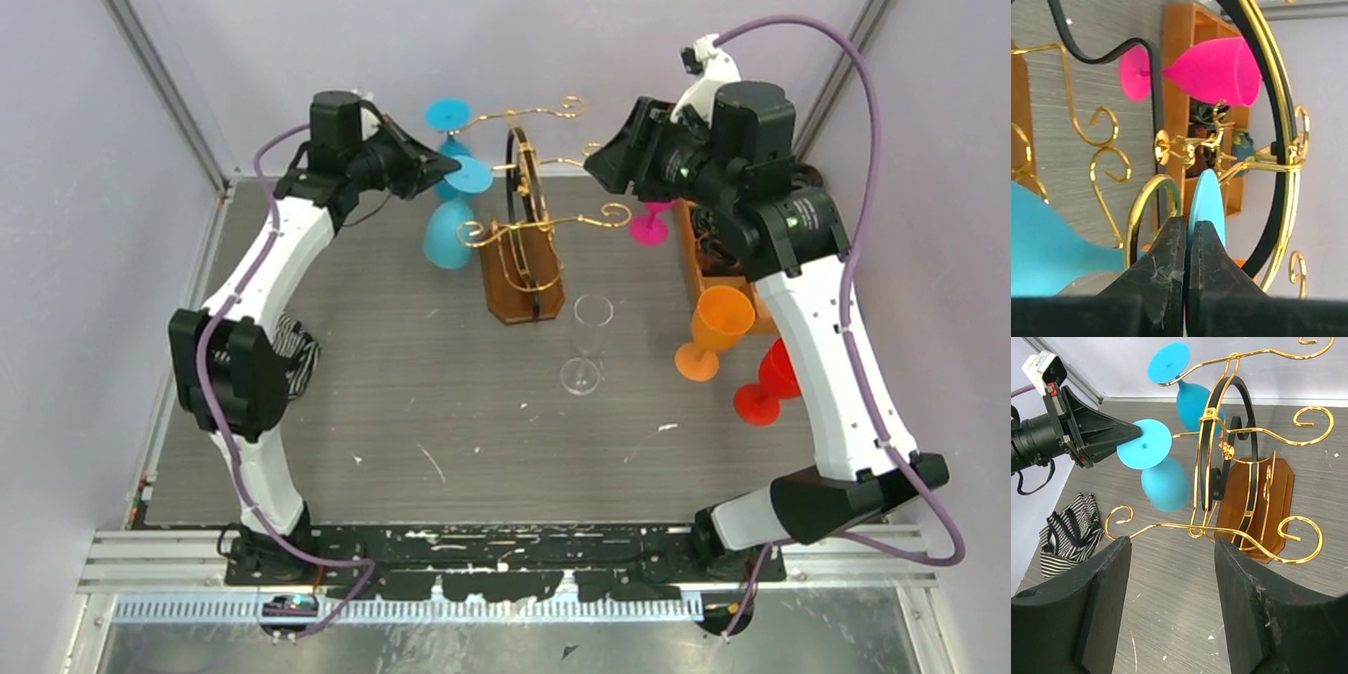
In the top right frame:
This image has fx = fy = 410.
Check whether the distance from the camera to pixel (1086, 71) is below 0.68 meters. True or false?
True
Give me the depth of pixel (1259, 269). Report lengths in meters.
Approximately 0.248 meters
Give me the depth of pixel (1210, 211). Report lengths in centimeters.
Approximately 15.5 centimeters
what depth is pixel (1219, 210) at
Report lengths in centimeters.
Approximately 16.8 centimeters
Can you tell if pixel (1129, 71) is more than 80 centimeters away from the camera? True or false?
False
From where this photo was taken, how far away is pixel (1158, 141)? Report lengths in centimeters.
Approximately 26.5 centimeters
